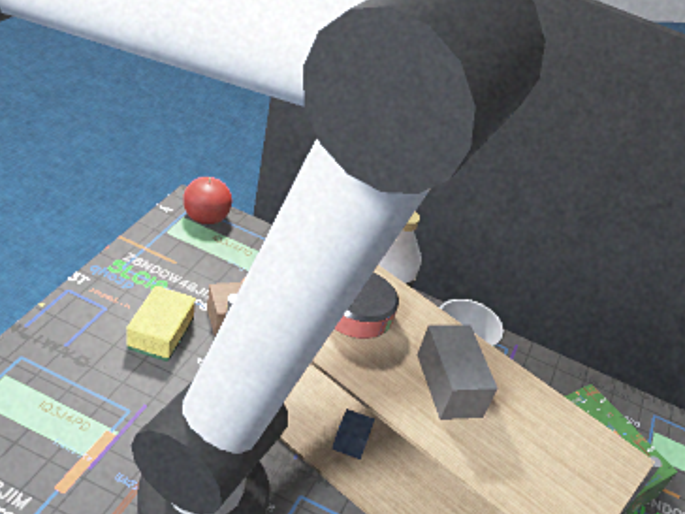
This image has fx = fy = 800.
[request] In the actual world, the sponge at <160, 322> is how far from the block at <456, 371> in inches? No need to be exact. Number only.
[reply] 16
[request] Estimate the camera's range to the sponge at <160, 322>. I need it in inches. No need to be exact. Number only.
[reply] 40
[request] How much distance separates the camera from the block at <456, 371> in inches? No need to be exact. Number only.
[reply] 32
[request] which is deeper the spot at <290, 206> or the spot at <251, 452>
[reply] spot at <251, 452>
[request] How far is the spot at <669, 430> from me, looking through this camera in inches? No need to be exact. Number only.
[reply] 43
